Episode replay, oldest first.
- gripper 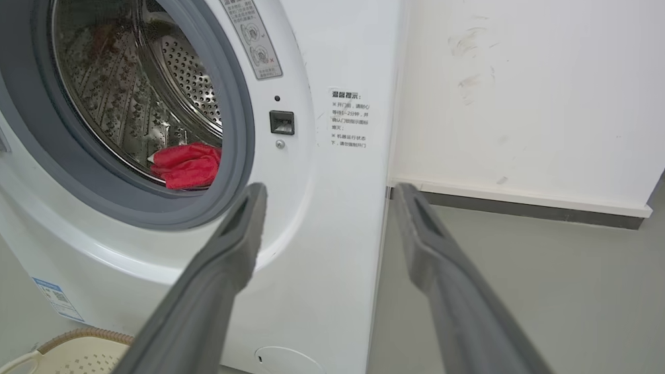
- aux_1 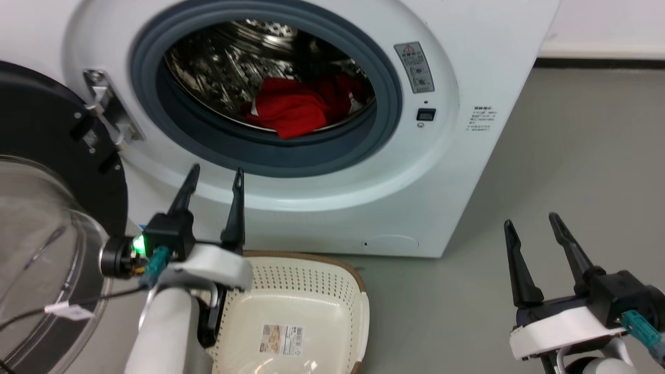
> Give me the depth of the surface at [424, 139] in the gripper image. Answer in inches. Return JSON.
{"value_in": 35.2}
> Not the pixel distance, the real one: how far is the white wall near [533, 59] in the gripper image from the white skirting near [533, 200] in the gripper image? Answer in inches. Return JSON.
{"value_in": 14.9}
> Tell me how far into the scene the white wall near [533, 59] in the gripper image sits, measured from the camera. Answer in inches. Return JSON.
{"value_in": 28.3}
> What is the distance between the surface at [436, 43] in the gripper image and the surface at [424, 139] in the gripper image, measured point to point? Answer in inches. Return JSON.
{"value_in": 9.8}
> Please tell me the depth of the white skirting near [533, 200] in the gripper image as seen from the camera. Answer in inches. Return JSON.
{"value_in": 35.0}
